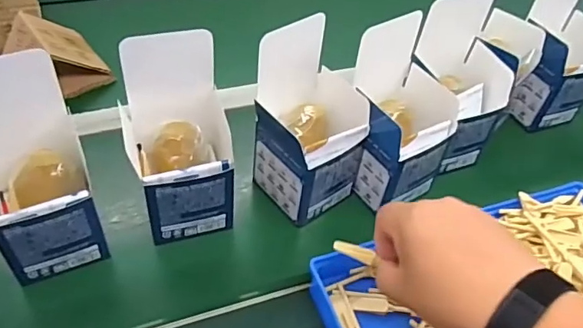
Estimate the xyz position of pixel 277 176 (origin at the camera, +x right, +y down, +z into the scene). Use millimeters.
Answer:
(-15, 12, 514)

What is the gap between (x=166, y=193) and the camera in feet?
1.47

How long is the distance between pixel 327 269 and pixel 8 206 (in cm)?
28.0

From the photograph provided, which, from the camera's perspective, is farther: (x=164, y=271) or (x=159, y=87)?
(x=164, y=271)

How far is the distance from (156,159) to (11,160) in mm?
124

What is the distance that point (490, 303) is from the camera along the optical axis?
12.13 inches

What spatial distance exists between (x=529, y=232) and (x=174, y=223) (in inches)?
13.33

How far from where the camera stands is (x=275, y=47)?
1.475 feet

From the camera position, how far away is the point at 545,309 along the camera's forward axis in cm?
29.0

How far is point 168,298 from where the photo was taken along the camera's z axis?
1.669ft

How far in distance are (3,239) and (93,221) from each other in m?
0.07

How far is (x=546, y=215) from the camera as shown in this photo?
509mm

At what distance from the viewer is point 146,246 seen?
1.643ft

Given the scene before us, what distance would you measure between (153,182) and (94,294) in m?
0.14

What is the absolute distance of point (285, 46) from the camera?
45.6 centimetres

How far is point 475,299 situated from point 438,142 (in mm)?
221

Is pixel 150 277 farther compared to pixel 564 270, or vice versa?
pixel 150 277

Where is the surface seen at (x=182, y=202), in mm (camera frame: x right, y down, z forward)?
(-100, 35, 460)

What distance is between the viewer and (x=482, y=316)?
12.16 inches

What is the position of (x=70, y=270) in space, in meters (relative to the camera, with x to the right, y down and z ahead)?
(-0.207, 0.099, 0.467)

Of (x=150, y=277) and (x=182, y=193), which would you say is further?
(x=150, y=277)
